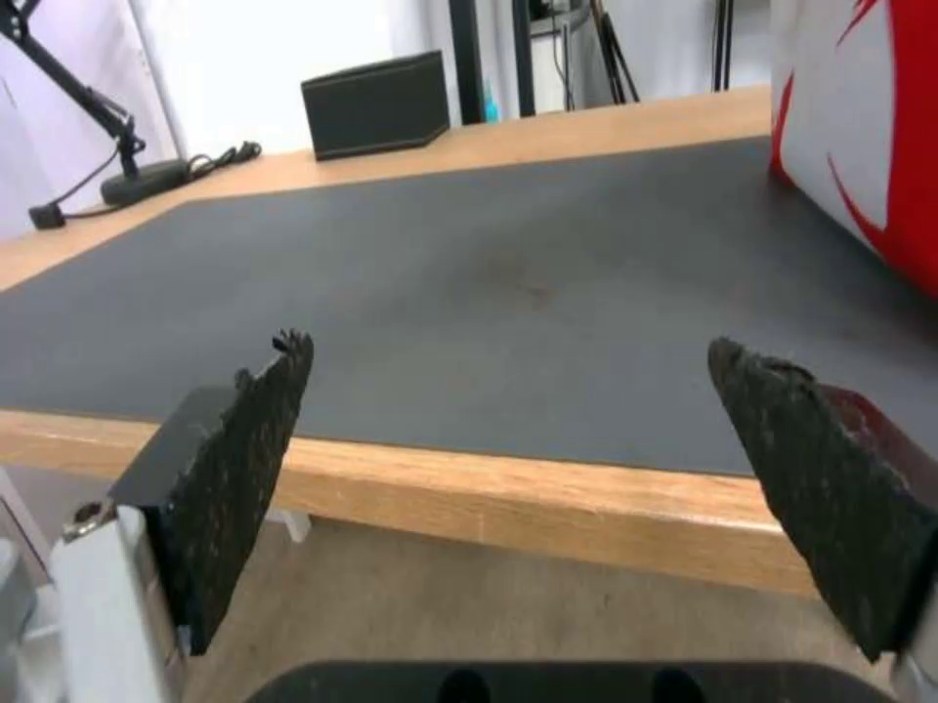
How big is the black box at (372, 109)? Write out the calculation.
Real size ≈ 22.4 cm
Opposite edges: (309, 123), (445, 94)
Size in the image = √((445 − 309)² + (123 − 94)²) = 139 px
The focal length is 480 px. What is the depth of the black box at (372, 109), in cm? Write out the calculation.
Depth = focal length × real size / size in the image = 480 × 22.4 / 139 = 77.4 cm
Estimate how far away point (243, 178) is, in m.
0.815
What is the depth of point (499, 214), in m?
0.448
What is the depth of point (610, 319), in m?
0.283
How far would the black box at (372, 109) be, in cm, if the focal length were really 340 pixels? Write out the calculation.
Depth = focal length × real size / size in the image = 340 × 22.4 / 139 = 54.8 cm
